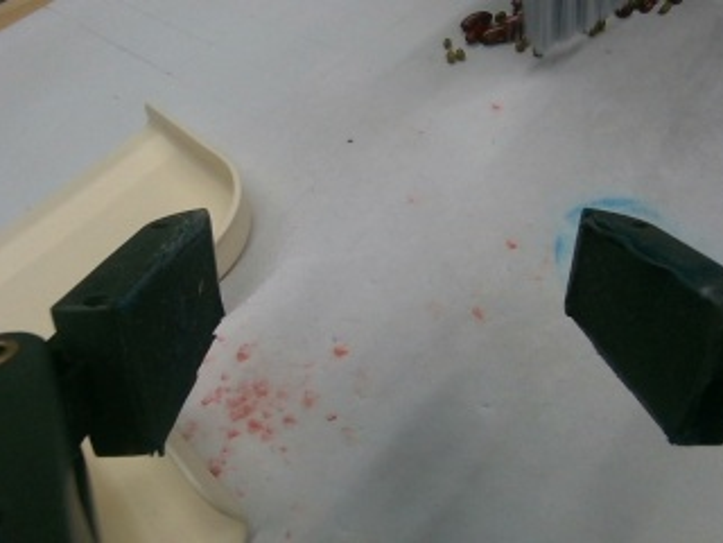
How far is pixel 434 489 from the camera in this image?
13.1 cm

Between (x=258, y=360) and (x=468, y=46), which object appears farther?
(x=468, y=46)

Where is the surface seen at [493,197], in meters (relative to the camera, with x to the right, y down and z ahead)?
(0.049, -0.027, 0.181)

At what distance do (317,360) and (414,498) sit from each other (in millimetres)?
50

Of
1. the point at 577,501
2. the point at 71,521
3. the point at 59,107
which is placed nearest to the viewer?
the point at 71,521

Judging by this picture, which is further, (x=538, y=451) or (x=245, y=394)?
(x=245, y=394)

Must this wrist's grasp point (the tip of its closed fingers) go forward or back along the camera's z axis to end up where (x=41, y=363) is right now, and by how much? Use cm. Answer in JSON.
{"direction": "back", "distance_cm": 3.9}

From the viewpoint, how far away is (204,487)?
0.14 m

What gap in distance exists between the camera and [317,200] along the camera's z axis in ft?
0.64

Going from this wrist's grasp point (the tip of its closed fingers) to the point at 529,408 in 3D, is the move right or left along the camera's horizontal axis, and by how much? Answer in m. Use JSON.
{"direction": "right", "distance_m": 0.041}

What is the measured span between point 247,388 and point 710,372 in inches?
4.87

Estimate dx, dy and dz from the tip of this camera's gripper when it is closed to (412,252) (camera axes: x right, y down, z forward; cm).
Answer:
(1.2, -0.2, 6.6)

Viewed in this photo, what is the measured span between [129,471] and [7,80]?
10.28 inches

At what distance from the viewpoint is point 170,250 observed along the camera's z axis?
0.09 m

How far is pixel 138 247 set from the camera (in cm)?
8.9

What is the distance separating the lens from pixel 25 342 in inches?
2.86

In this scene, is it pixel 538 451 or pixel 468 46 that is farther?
pixel 468 46

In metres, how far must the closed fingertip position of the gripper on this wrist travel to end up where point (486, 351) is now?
0.06

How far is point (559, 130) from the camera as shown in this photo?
0.637ft

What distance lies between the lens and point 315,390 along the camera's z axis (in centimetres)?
15.1

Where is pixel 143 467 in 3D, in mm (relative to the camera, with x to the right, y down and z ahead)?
(-65, 58, 146)

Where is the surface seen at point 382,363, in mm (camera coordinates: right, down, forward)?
(7, 28, 153)

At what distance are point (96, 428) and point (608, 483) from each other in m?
0.12

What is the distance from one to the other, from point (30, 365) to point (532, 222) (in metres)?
0.15

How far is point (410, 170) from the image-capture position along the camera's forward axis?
0.641 feet

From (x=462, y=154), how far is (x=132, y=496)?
0.16 metres

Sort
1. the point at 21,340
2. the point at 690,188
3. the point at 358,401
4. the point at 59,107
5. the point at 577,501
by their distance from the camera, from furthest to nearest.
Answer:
1. the point at 59,107
2. the point at 690,188
3. the point at 358,401
4. the point at 577,501
5. the point at 21,340
